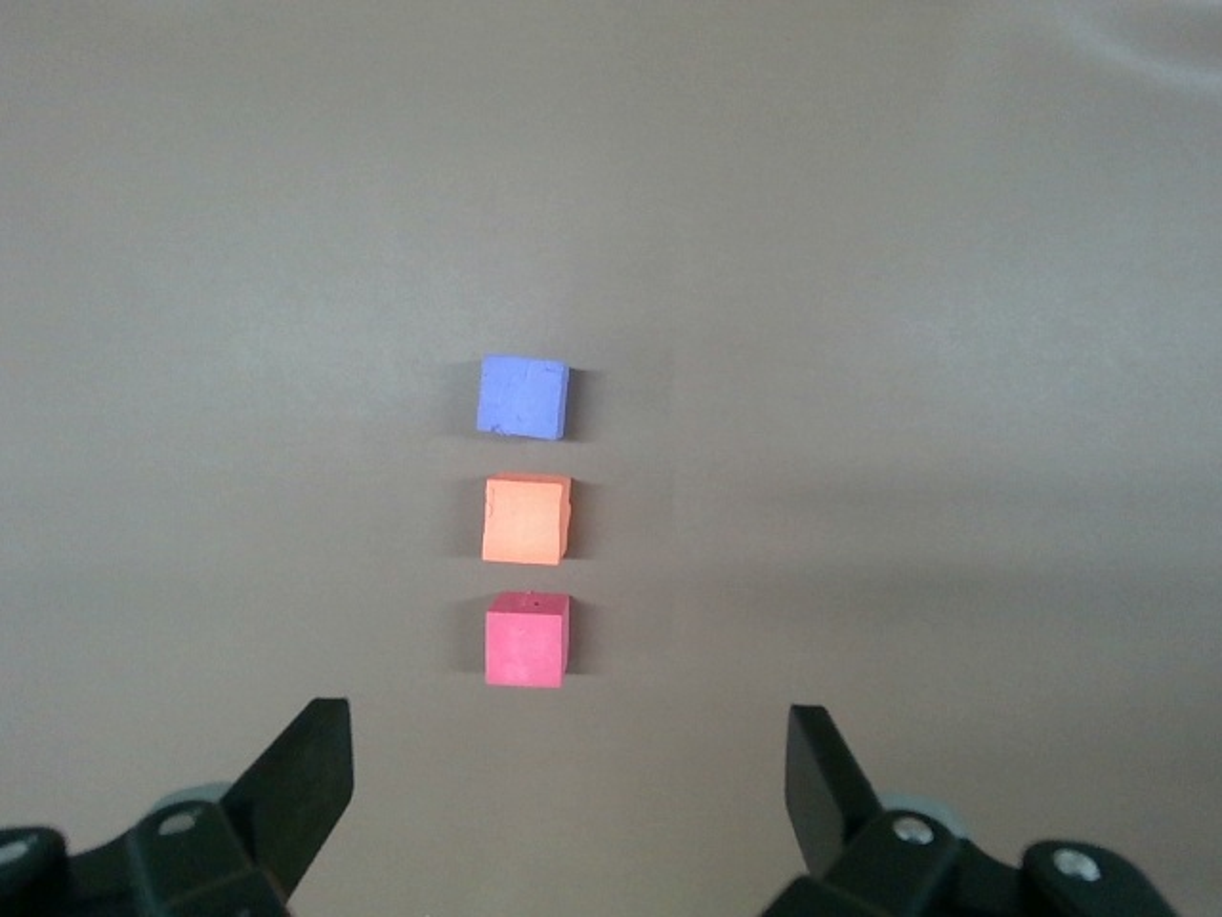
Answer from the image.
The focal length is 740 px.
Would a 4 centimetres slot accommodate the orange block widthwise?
No
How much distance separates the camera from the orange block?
56.6 centimetres
